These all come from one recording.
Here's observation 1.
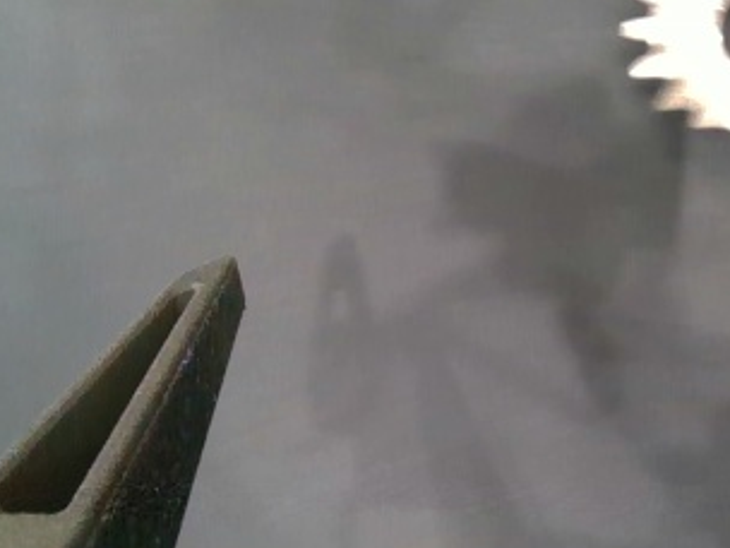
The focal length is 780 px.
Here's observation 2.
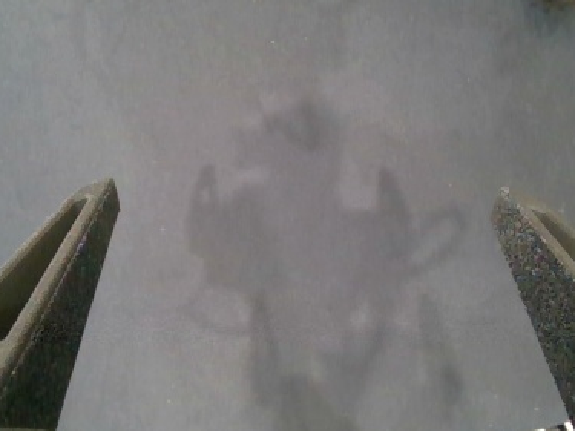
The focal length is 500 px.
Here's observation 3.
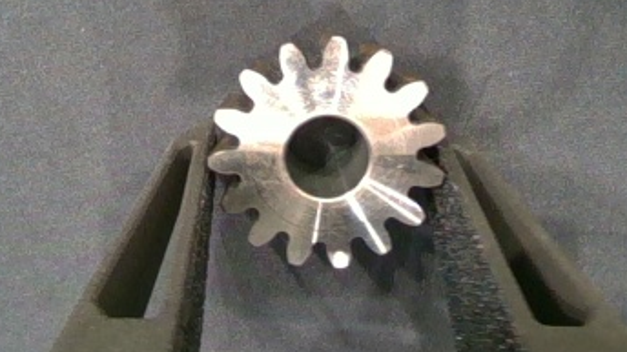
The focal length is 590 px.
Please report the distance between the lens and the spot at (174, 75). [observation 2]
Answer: around 28.1 cm
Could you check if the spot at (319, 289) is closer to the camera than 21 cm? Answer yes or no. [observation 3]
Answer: yes
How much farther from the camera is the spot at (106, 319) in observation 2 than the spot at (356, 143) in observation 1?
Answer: 11.8 cm
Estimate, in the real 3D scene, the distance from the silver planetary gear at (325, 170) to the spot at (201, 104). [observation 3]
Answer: around 3.2 cm
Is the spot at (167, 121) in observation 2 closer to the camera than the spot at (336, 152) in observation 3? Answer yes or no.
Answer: no
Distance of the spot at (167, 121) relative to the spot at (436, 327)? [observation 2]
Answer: around 20.7 cm
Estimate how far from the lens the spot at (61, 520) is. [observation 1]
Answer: around 7.8 cm
